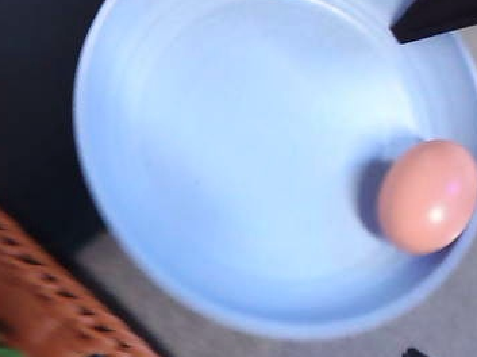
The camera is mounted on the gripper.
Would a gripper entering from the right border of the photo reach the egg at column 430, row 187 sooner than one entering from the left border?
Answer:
yes
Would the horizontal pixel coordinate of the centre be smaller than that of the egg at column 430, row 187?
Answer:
yes
